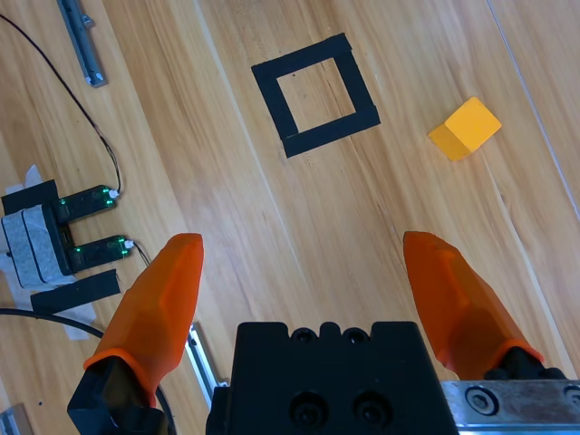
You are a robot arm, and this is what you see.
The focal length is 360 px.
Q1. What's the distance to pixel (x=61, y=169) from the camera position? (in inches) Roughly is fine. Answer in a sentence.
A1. The depth of pixel (x=61, y=169) is 14 inches.

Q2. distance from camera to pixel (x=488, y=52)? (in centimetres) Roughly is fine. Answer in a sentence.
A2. Seen from the camera, pixel (x=488, y=52) lies at a depth of 37 centimetres.

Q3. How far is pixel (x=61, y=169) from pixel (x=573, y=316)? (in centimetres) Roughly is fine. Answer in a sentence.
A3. The actual distance between pixel (x=61, y=169) and pixel (x=573, y=316) is close to 54 centimetres.

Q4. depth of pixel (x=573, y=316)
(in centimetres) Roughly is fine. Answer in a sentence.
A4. Relative to the camera, pixel (x=573, y=316) sits at a depth of 36 centimetres.

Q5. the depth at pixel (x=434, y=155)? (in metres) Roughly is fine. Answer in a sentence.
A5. The distance between the lens and pixel (x=434, y=155) is 0.36 metres.

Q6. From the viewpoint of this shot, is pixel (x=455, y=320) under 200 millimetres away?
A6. yes

